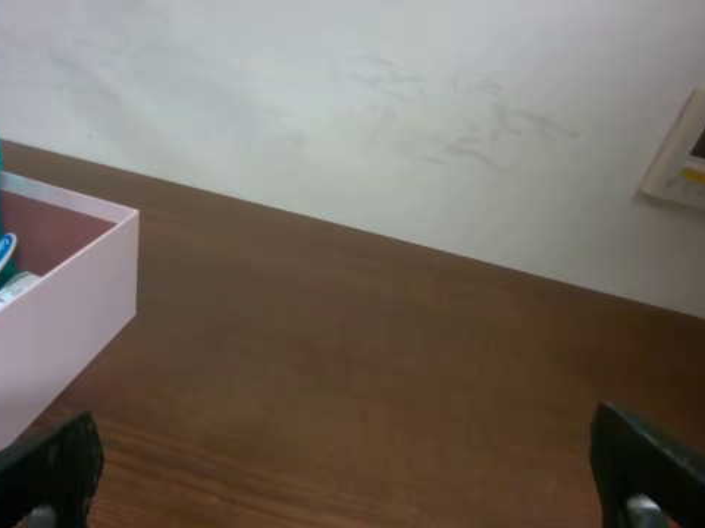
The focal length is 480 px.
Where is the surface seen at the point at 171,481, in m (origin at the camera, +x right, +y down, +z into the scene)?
(-0.100, 0.120, 0.257)

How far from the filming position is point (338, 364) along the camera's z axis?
38.2 cm

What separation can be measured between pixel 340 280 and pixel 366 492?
0.245 metres

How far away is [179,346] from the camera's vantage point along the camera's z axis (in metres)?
0.351

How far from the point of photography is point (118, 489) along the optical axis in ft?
0.804

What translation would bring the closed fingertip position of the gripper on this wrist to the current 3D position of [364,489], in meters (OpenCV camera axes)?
(0.012, 0.102, 0.193)

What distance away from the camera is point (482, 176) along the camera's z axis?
1.931 ft

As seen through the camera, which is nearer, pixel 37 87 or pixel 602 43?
pixel 602 43

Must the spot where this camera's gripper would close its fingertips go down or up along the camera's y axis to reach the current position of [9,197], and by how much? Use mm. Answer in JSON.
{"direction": "up", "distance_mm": 83}

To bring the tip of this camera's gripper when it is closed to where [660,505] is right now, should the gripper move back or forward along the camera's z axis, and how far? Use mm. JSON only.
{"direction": "back", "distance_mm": 23}

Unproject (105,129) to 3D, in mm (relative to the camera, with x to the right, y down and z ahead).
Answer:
(-316, -172, 590)

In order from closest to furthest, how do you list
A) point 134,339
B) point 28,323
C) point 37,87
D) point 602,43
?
point 28,323 < point 134,339 < point 602,43 < point 37,87

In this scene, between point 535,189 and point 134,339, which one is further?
point 535,189

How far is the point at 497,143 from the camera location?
0.569 m

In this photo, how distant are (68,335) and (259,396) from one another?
0.419 feet

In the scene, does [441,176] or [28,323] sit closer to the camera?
[28,323]

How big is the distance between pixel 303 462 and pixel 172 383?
0.104 m

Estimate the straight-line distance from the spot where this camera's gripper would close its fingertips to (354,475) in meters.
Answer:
0.222

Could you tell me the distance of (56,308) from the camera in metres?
0.262

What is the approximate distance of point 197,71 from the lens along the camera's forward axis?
55.3 cm

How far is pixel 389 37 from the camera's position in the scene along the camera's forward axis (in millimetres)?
526

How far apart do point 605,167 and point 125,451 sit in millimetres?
573

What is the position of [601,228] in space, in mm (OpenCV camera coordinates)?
(311, -45, 609)

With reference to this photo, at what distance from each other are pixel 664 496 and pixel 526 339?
0.443 meters

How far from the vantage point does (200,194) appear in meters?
0.598

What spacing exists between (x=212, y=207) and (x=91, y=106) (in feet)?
0.661

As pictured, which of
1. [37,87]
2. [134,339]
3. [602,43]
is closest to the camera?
[134,339]
